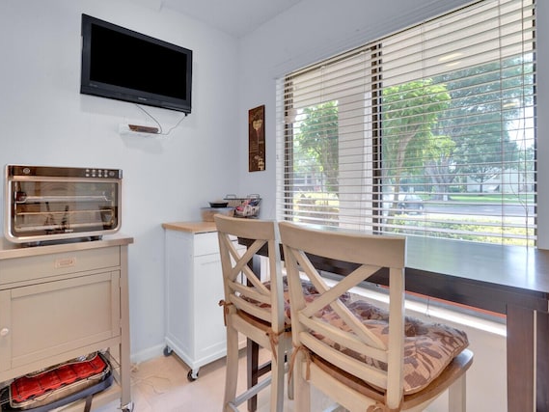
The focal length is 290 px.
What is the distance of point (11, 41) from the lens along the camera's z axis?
169 centimetres

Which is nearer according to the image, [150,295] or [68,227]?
[68,227]

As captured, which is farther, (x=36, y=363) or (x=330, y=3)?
(x=330, y=3)

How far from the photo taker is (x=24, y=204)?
1.39 m

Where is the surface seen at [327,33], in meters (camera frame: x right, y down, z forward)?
(0.37, -1.18, 1.99)

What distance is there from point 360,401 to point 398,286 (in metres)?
0.37

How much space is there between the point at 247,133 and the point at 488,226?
194 cm

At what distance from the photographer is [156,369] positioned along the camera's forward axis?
204cm

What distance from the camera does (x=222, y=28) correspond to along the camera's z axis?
2528 millimetres

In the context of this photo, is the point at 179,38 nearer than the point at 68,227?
No

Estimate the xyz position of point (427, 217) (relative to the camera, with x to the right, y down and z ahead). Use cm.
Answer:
(84, 6, 157)

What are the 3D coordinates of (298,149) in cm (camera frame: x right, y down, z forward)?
(19, -45, 231)

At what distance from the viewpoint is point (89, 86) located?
73.9 inches

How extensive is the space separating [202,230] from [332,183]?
3.08ft

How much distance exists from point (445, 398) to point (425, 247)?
0.84m

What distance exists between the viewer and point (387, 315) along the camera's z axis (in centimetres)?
113

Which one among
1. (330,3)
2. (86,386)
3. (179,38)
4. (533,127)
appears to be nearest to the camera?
(533,127)

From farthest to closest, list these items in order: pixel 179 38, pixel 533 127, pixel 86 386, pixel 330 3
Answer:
pixel 179 38 → pixel 330 3 → pixel 86 386 → pixel 533 127

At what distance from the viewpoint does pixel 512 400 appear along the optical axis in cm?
73

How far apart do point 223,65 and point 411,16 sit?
159 centimetres

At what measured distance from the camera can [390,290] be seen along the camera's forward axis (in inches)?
28.4

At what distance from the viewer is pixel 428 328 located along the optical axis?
3.38 ft

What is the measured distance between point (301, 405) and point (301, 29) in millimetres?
2303
